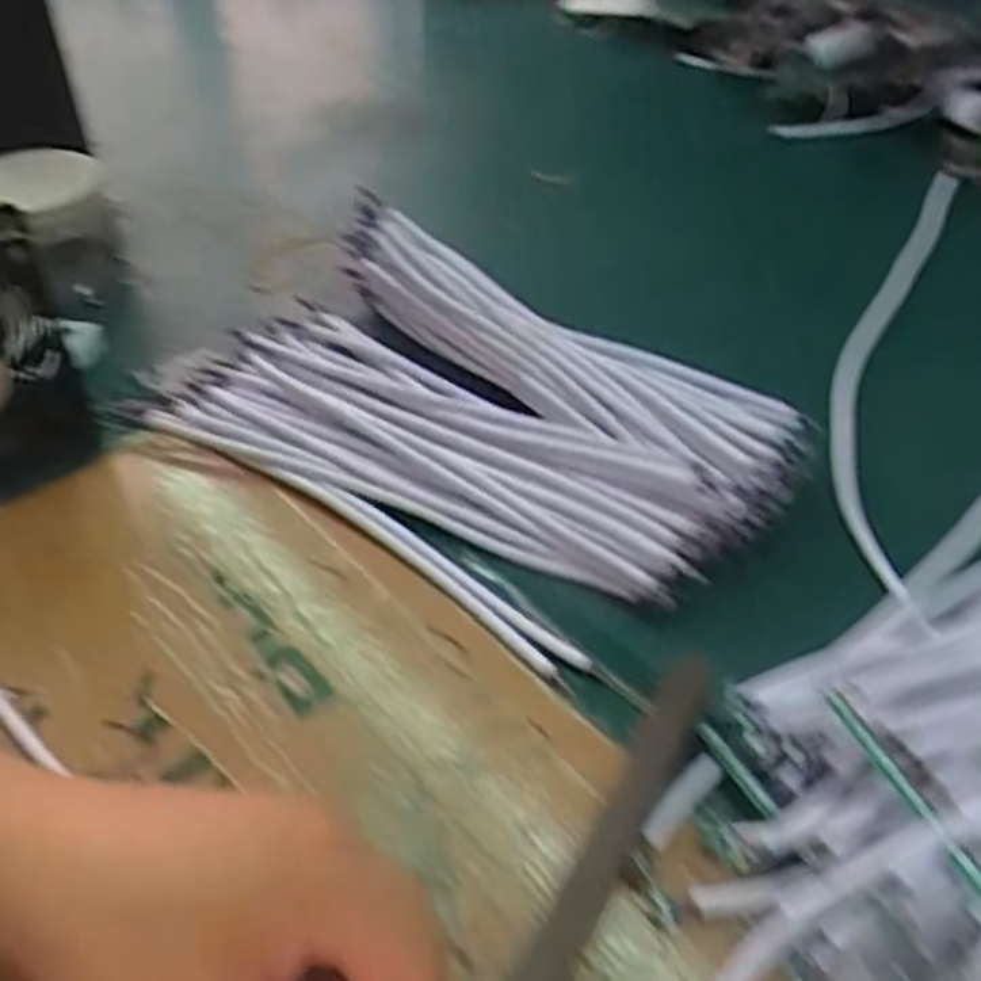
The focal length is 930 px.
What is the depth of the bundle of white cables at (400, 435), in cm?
48.0
